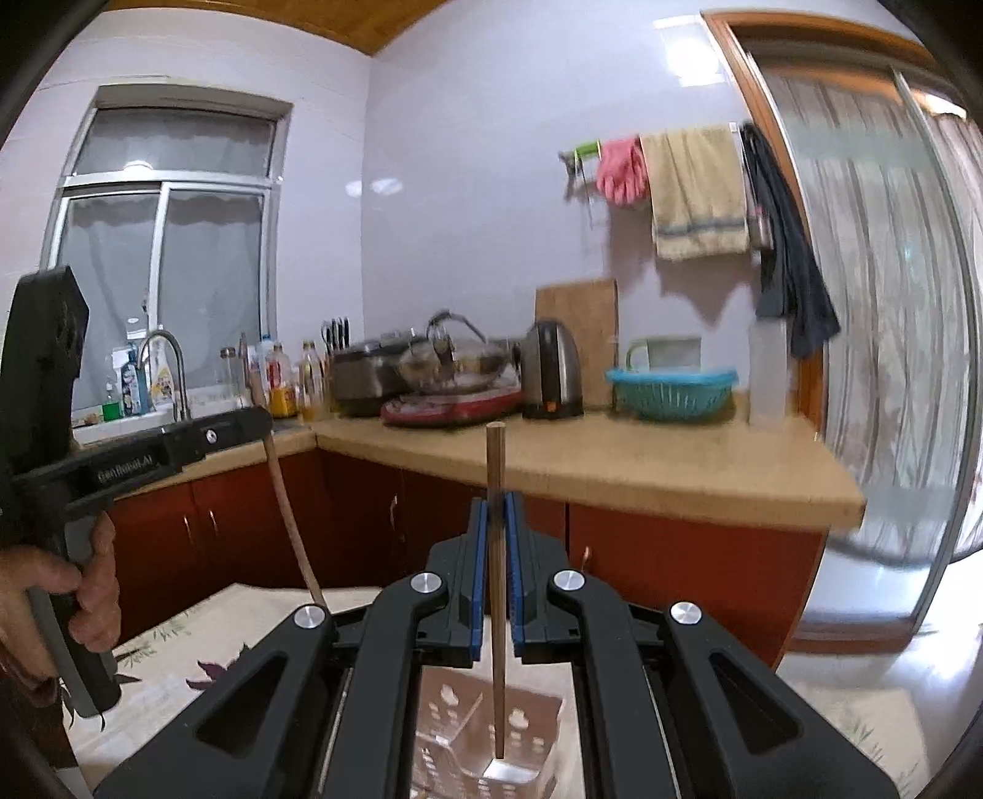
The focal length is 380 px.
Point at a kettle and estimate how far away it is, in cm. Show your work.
Position in the image: (551, 364)
Opposite edges: (521, 370), (579, 368)
Span in the image = sqrt((579 - 521)^2 + (370 - 368)^2) = 58 px
Actual span ≈ 13.5 cm
Depth = focal length * actual span / span in the image = 380 * 13.5 / 58 = 88.4 cm
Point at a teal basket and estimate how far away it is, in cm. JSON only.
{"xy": [657, 395], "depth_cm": 70.9}
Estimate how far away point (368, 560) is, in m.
0.908
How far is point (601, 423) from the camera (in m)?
0.791
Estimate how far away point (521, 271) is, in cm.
114.2
